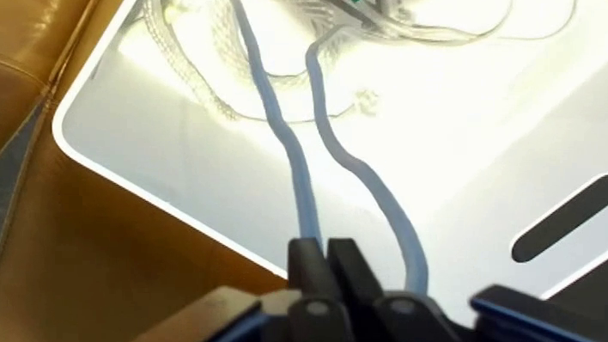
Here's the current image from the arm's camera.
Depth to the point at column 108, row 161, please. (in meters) Approximately 0.417 meters
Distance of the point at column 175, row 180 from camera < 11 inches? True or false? False
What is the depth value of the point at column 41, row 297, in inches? Approximately 17.0 inches
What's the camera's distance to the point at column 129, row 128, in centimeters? Approximately 47.1 centimeters
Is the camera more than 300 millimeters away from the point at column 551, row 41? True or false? True
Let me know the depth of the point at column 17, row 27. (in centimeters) Approximately 49.9 centimeters
